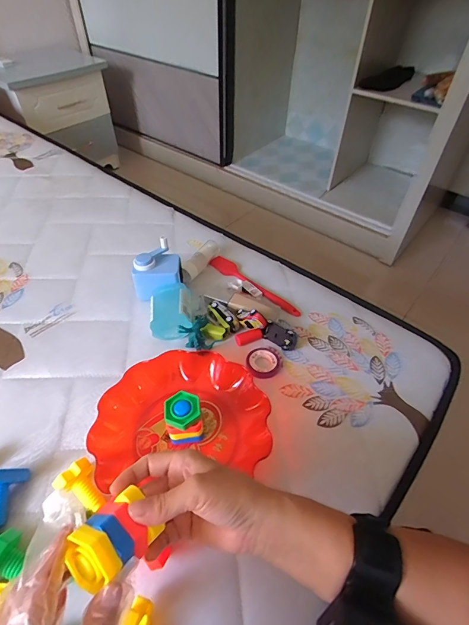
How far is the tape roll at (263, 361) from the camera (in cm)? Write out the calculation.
Edge pixels: (245, 363), (281, 363)
Actual span across the line of sight ≈ 5.4 cm
Span in pixels = 281 - 245 = 36 px
Focal length ≈ 350 px
Depth = focal length × actual span / span in pixels = 350 × 5.4 / 36 = 52.5 cm
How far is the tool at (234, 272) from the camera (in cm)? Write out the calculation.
Edge pixels: (211, 259), (301, 312)
Actual span across the line of sight ≈ 19.2 cm
Span in pixels = √((301 - 211)² + (312 - 259)²) = 104 px
Depth = focal length × actual span / span in pixels = 350 × 19.2 / 104 = 64.6 cm
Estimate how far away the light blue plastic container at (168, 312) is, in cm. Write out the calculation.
Edge pixels: (170, 286), (170, 340)
Actual span across the line of sight ≈ 8.8 cm
Span in pixels = 340 - 286 = 54 px
Depth = focal length × actual span / span in pixels = 350 × 8.8 / 54 = 57.0 cm
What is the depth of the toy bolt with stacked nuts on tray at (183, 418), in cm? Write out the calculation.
Edge pixels: (183, 390), (183, 445)
Actual span across the line of sight ≈ 6.9 cm
Span in pixels = 445 - 390 = 55 px
Depth = focal length × actual span / span in pixels = 350 × 6.9 / 55 = 43.9 cm
